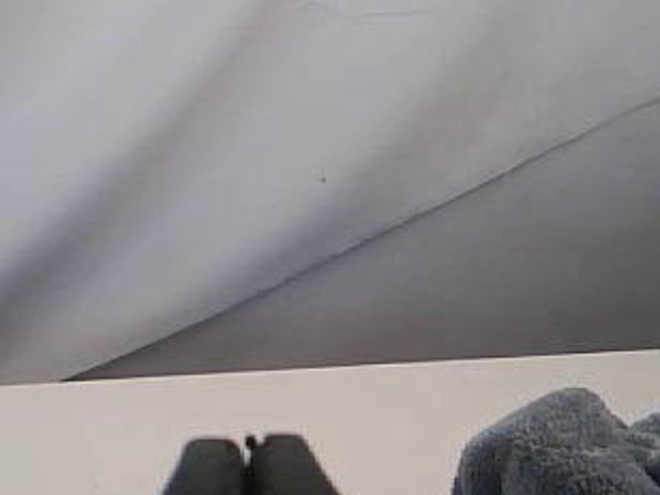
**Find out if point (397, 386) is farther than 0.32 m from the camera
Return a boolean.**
True

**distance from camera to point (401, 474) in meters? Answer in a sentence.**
The camera is 0.464 m from point (401, 474).

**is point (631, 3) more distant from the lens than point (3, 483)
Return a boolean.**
True

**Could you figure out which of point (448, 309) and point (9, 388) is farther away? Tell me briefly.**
Point (448, 309), by depth.

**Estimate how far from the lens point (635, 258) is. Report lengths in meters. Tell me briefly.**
Depth: 0.811 m.

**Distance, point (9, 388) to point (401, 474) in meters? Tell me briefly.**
Roughly 0.203 m.

